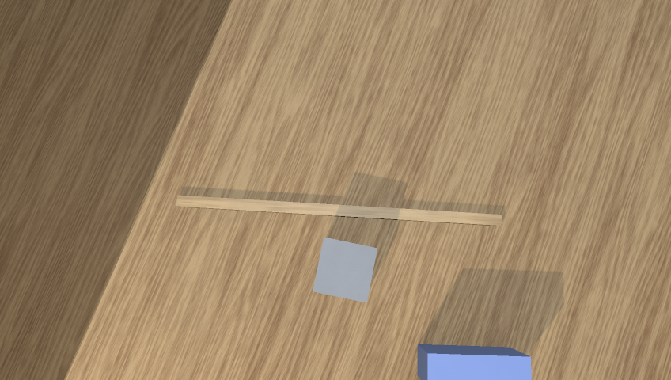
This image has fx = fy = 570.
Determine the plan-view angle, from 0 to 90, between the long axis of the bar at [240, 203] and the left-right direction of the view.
roughly 3°

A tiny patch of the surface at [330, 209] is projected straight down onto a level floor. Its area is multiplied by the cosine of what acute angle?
roughly 0°

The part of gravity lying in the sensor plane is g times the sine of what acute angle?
roughly 8°

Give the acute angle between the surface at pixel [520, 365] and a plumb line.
roughly 90°

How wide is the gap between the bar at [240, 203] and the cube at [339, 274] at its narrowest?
roughly 17 mm

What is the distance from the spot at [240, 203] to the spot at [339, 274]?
roughly 92 mm

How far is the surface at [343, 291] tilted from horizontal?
roughly 0°

